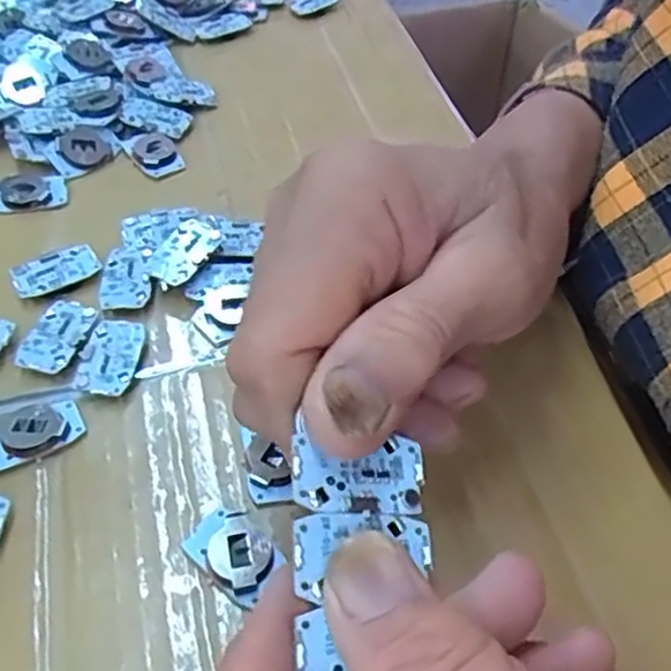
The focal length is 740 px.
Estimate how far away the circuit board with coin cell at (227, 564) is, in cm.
20.6
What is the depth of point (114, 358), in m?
0.243
